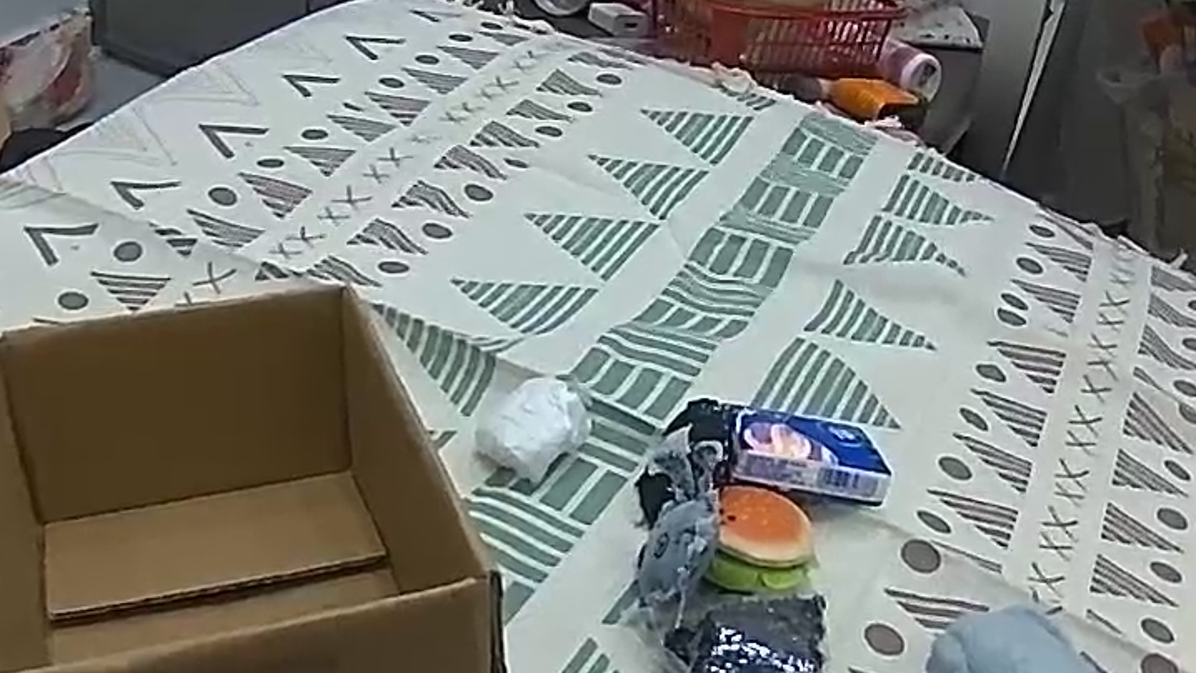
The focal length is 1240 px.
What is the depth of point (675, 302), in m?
0.678
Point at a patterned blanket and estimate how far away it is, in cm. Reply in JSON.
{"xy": [788, 280], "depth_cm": 69.9}
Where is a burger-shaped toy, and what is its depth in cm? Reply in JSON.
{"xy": [763, 542], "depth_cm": 49.1}
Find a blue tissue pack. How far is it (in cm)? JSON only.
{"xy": [813, 455], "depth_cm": 52.2}
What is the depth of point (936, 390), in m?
0.622
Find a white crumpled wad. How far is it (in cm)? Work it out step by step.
Location: (530, 425)
Edges: (485, 408), (582, 444)
Apparent size = √((582 - 485)² + (444 - 408)²) = 103 px
Physical size ≈ 4.6 cm
Distance from the camera = focal length × physical size / apparent size = 1240 × 4.6 / 103 = 55.4 cm
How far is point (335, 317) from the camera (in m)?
0.517
